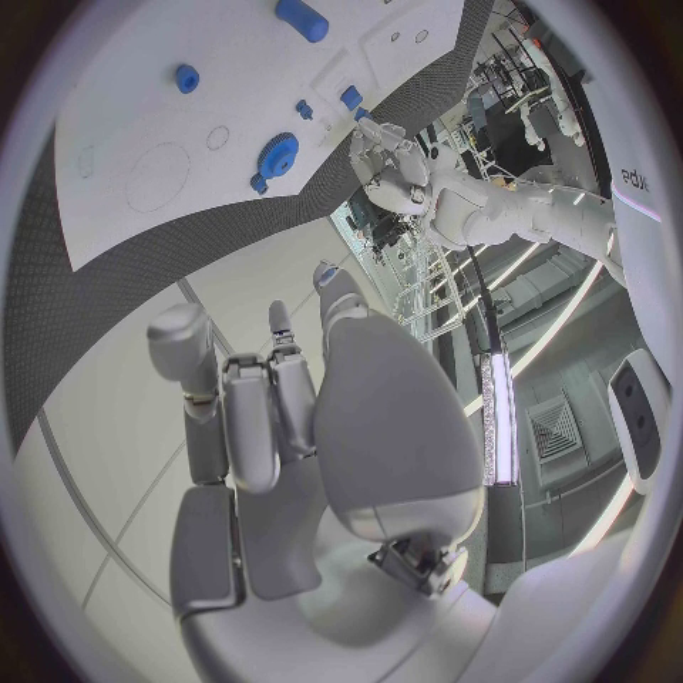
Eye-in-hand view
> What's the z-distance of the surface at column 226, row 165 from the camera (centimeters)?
16.9
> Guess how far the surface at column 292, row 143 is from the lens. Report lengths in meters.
0.199
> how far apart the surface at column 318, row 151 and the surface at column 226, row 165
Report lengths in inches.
7.3
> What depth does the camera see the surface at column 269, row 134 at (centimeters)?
17.4
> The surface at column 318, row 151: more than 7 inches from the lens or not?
Yes.
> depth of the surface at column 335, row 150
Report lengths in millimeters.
324
